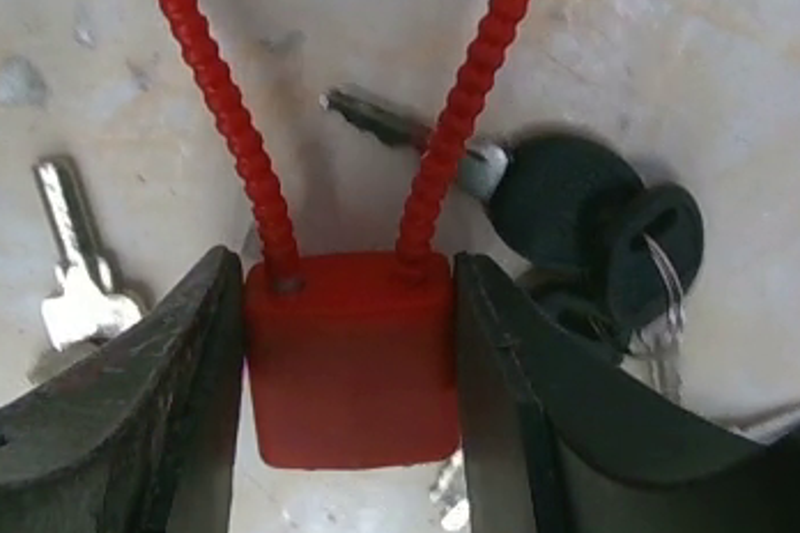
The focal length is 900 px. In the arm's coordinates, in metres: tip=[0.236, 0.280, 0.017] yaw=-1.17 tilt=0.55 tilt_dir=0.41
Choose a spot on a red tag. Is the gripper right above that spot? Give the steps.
Red tag: at (350, 357)
Going straight down, the gripper lands at: (361, 269)
Gap right in the image ≈ -0.002 m
Gap up in the image ≈ -0.007 m
Image right, in the arm's axes = (cos(yaw), sin(yaw)) = (cos(-1.17), sin(-1.17)) = (0.390, -0.921)
Image up, in the arm's axes = (-sin(yaw), cos(yaw)) = (0.921, 0.390)
Move = gap right × image right + gap up × image up = -0.002 × (0.390, -0.921) + (-0.007) × (0.921, 0.390) = (-0.007, -0.001) m
Goal = tip + move = (0.236, 0.280) + (-0.007, -0.001) = (0.229, 0.279) m
Length of the move = √((-0.007)² + (-0.001)²) = 0.007 m
Lined up (within 0.02 m)? 0.007 < 0.02, so yes
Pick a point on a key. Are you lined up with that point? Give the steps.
Key: at (90, 306)
Going straight down, the gripper lands at: (361, 269)
Gap right in the image ≈ -0.047 m
Gap up in the image ≈ -0.008 m
Image right, in the arm's axes = (cos(yaw), sin(yaw)) = (cos(-1.17), sin(-1.17)) = (0.390, -0.921)
Image up, in the arm's axes = (-sin(yaw), cos(yaw)) = (0.921, 0.390)
Move = gap right × image right + gap up × image up = -0.047 × (0.390, -0.921) + (-0.008) × (0.921, 0.390) = (-0.026, 0.040) m
Goal = tip + move = (0.236, 0.280) + (-0.026, 0.040) = (0.210, 0.320) m
Length of the move = √((-0.026)² + 0.040²) = 0.048 m
Lined up (within 0.02 m)? 0.048 ≥ 0.02, so no
